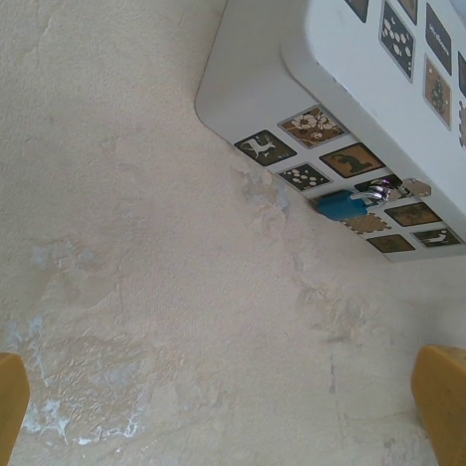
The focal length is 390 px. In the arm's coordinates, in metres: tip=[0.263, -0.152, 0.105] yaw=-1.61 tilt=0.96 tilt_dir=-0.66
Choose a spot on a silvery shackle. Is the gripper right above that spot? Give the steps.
Silvery shackle: at (372, 196)
Going straight down, the gripper lands at: (74, 351)
Offset right in the picture ≈ 0.161 m
Offset up in the picture ≈ 0.092 m
Picture right, in the arm's axes = (cos(yaw), sin(yaw)) = (cos(-1.61), sin(-1.61)) = (-0.039, -0.999)
Picture up, in the arm's axes = (-sin(yaw), cos(yaw)) = (0.999, -0.039)
Move = offset right * picture right + offset up * picture up = 0.161 * (-0.039, -0.999) + 0.092 * (0.999, -0.039) = (0.086, -0.164) m
New position = tip + move = (0.263, -0.152) + (0.086, -0.164) = (0.349, -0.316) m
Length of the move = sqrt(0.086^2 + (-0.164)^2) = 0.185 m
Lined up (within 0.02 m)? 0.185 >= 0.02, so no
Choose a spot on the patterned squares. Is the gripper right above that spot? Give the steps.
Patterned squares: at (350, 159)
Going straight down, the gripper lands at: (74, 351)
Offset right in the picture ≈ 0.130 m
Offset up in the picture ≈ 0.106 m
Picture right, in the arm's axes = (cos(yaw), sin(yaw)) = (cos(-1.61), sin(-1.61)) = (-0.039, -0.999)
Picture up, in the arm's axes = (-sin(yaw), cos(yaw)) = (0.999, -0.039)
Move = offset right * picture right + offset up * picture up = 0.130 * (-0.039, -0.999) + 0.106 * (0.999, -0.039) = (0.101, -0.134) m
New position = tip + move = (0.263, -0.152) + (0.101, -0.134) = (0.364, -0.286) m
Length of the move = sqrt(0.101^2 + (-0.134)^2) = 0.168 m
Lined up (within 0.02 m)? 0.168 >= 0.02, so no
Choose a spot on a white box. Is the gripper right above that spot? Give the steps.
White box: at (336, 78)
Going straight down, the gripper lands at: (74, 351)
Offset right in the picture ≈ 0.071 m
Offset up in the picture ≈ 0.118 m
Picture right, in the arm's axes = (cos(yaw), sin(yaw)) = (cos(-1.61), sin(-1.61)) = (-0.039, -0.999)
Picture up, in the arm's axes = (-sin(yaw), cos(yaw)) = (0.999, -0.039)
Move = offset right * picture right + offset up * picture up = 0.071 * (-0.039, -0.999) + 0.118 * (0.999, -0.039) = (0.115, -0.076) m
New position = tip + move = (0.263, -0.152) + (0.115, -0.076) = (0.378, -0.228) m
Length of the move = sqrt(0.115^2 + (-0.076)^2) = 0.138 m
Lined up (within 0.02 m)? 0.138 >= 0.02, so no
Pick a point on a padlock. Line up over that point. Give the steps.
Padlock: at (341, 203)
Going straight down, the gripper lands at: (74, 351)
Offset right in the picture ≈ 0.158 m
Offset up in the picture ≈ 0.093 m
Picture right, in the arm's axes = (cos(yaw), sin(yaw)) = (cos(-1.61), sin(-1.61)) = (-0.039, -0.999)
Picture up, in the arm's axes = (-sin(yaw), cos(yaw)) = (0.999, -0.039)
Move = offset right * picture right + offset up * picture up = 0.158 * (-0.039, -0.999) + 0.093 * (0.999, -0.039) = (0.087, -0.161) m
New position = tip + move = (0.263, -0.152) + (0.087, -0.161) = (0.350, -0.313) m
Length of the move = sqrt(0.087^2 + (-0.161)^2) = 0.183 m
Lined up before the move (within 0.02 m)? 0.183 >= 0.02, so no
